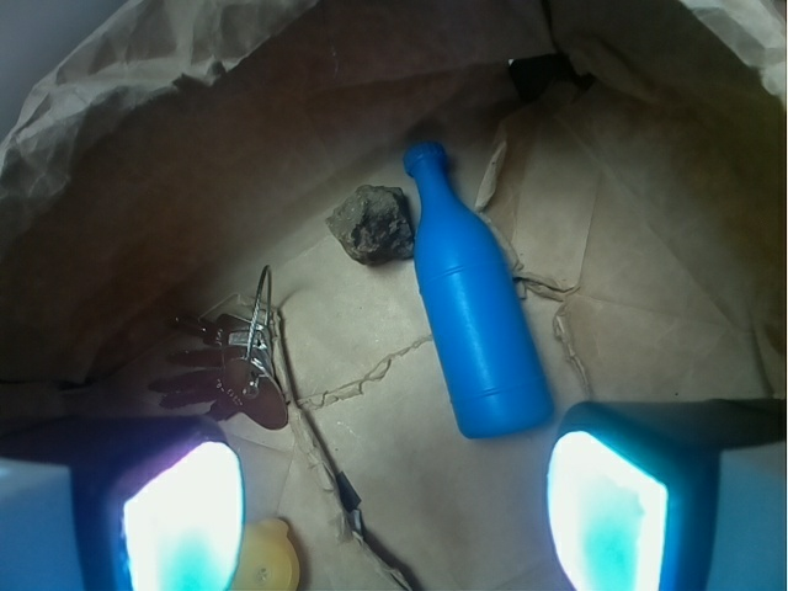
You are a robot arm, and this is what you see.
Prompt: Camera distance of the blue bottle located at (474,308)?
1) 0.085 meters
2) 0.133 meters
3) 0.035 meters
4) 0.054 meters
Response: 2

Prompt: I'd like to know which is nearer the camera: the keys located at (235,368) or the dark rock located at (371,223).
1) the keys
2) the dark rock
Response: 2

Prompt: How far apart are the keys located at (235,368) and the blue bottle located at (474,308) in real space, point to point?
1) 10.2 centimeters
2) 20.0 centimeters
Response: 1

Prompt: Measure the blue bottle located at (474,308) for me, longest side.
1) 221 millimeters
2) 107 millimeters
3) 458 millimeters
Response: 2

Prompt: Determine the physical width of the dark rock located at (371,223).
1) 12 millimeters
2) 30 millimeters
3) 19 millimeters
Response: 2

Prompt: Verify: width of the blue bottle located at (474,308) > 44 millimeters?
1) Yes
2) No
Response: 2

